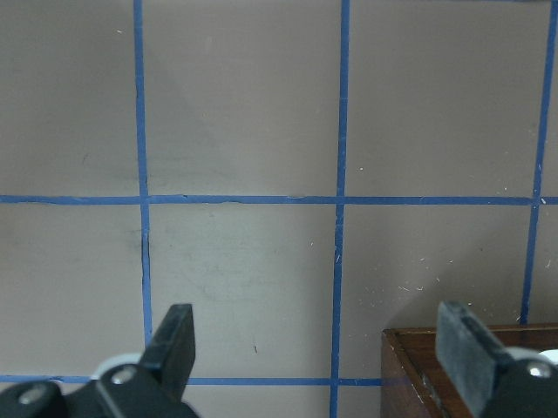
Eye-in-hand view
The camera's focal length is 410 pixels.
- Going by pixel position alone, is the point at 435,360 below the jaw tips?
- Yes.
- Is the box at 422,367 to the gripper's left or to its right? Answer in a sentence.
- To bring the tool in line with the box at 422,367, nudge it right.
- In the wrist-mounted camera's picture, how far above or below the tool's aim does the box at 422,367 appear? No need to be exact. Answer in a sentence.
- In the gripper's frame, the box at 422,367 sits relative to its pointing line, up or down, at 18 cm down.
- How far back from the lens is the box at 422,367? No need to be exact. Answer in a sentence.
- Measured from the camera, the box at 422,367 is 43 cm away.
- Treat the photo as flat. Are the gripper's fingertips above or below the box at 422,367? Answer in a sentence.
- The gripper's fingertips appear above the box at 422,367 in the photo.
